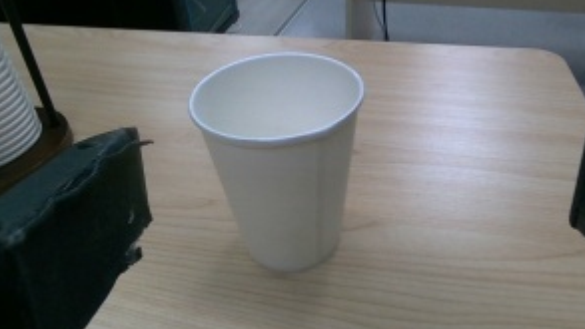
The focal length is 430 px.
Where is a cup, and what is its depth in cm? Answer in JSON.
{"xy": [282, 158], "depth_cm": 16.7}
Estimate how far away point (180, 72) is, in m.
0.405
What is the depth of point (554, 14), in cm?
223.2
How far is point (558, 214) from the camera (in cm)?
24.2
